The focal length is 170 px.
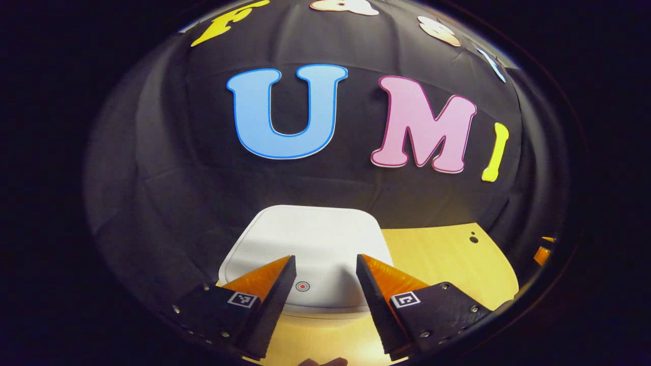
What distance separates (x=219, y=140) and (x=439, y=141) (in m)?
0.691

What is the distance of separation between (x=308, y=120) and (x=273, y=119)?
95mm

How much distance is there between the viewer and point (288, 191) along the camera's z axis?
0.532 metres

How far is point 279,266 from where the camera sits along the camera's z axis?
4.83 inches

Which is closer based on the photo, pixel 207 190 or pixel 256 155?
pixel 256 155

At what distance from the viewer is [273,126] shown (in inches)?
15.79

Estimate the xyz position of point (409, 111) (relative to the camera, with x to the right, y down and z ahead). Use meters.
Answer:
(0.232, -0.237, 0.359)

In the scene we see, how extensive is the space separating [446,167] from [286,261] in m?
0.566

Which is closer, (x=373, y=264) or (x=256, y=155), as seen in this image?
(x=373, y=264)

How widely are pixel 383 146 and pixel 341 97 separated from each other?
0.636 feet

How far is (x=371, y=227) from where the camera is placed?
25.0 centimetres

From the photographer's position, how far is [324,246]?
0.208m

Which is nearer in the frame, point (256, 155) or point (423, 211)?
point (256, 155)

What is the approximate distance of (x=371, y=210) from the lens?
578 millimetres

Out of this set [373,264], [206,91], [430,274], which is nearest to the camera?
[373,264]

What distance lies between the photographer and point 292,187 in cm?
52.3

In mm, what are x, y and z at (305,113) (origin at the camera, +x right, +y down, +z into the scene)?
(-52, -219, 383)

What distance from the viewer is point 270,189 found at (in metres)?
0.529

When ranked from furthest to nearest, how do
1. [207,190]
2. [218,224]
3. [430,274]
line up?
1. [218,224]
2. [207,190]
3. [430,274]

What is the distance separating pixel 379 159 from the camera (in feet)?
1.490

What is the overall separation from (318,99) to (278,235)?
1.200 feet

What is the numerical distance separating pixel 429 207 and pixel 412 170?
8.81 inches

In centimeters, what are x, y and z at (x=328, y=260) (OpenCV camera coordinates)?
(0.4, 10.3, 18.3)
